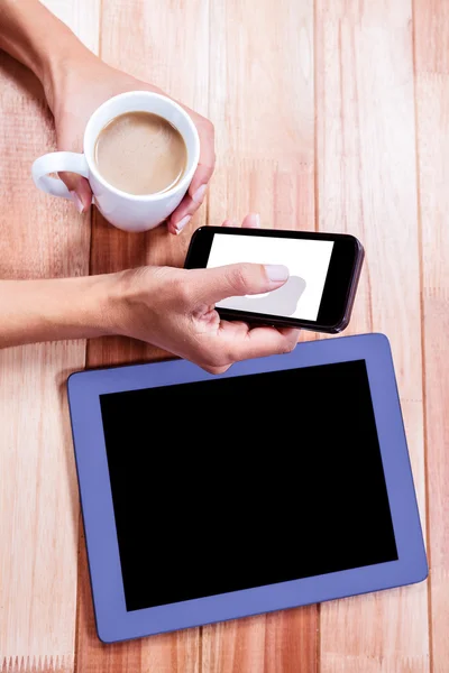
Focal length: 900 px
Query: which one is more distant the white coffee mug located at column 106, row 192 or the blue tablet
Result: The blue tablet.
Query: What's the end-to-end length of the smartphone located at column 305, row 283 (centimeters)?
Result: About 11.5 centimetres.
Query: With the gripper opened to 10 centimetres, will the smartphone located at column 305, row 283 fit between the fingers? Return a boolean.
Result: True
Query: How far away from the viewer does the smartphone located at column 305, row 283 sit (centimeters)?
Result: About 60.3 centimetres.
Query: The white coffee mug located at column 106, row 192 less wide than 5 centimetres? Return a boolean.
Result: False
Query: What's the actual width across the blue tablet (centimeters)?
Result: About 17.7 centimetres.
